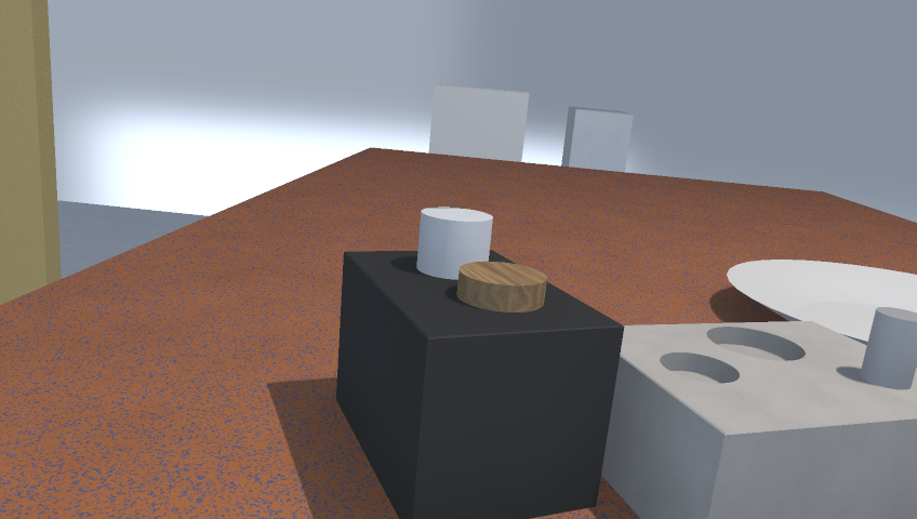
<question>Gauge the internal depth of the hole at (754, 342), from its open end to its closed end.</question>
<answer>about 0.008 metres</answer>
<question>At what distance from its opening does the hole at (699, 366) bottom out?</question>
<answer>about 0.008 metres</answer>
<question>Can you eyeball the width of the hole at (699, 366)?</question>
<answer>about 0.029 metres</answer>
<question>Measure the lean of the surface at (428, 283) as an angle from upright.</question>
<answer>about 90 deg</answer>
